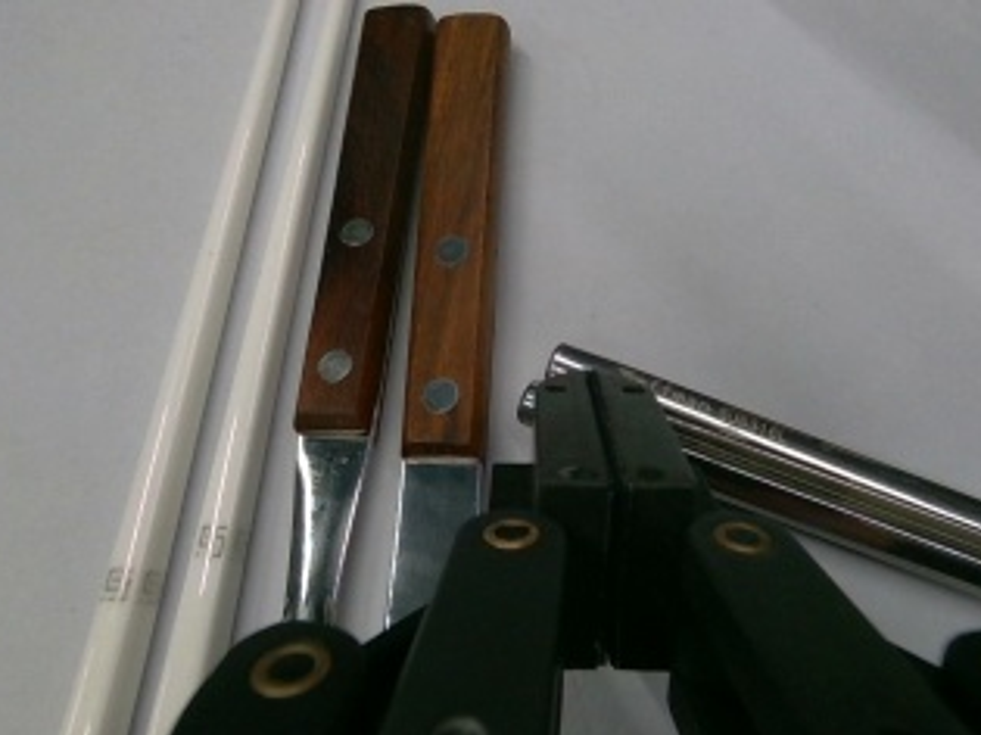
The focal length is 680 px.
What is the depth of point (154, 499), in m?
0.113
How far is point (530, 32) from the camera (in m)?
0.153
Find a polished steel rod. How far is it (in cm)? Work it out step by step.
Position in the image: (842, 496)
Edges: (850, 545), (881, 464)
Apparent size = √((881 − 850)² + (545 − 464)²) = 87 px
True size ≈ 1.1 cm
Distance from the camera = focal length × true size ÷ apparent size = 680 × 1.1 ÷ 87 = 8.6 cm
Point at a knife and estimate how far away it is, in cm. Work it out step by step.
Position in the image: (450, 372)
Edges: (411, 315), (491, 322)
Apparent size = √((491 − 411)² + (322 − 315)²) = 80 px
True size ≈ 1.4 cm
Distance from the camera = focal length × true size ÷ apparent size = 680 × 1.4 ÷ 80 = 11.9 cm
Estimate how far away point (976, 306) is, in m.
0.117
